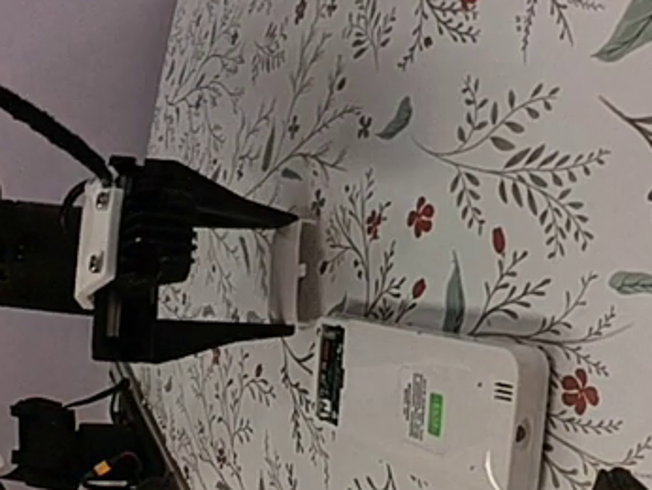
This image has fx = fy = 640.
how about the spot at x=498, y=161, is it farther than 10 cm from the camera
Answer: yes
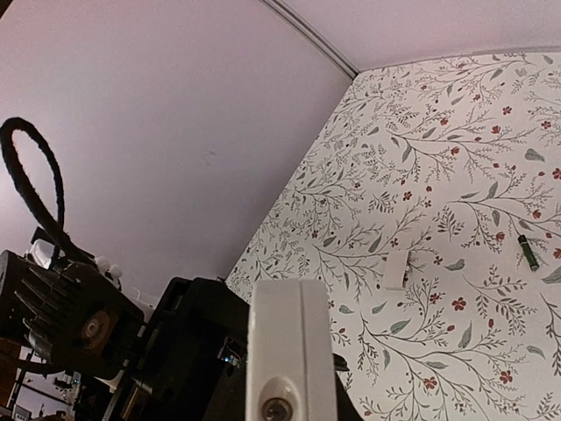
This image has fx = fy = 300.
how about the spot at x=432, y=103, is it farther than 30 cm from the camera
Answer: yes
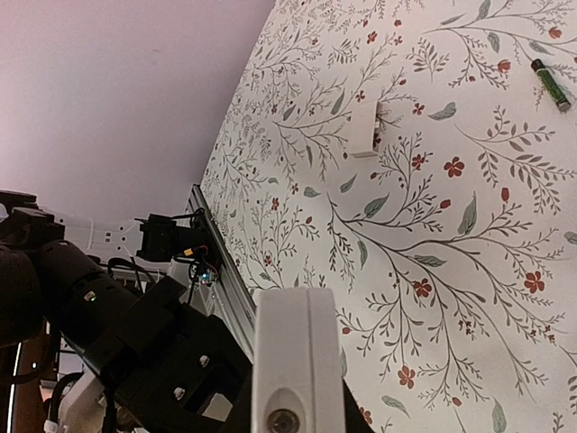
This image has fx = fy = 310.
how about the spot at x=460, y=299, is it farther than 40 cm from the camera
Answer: no
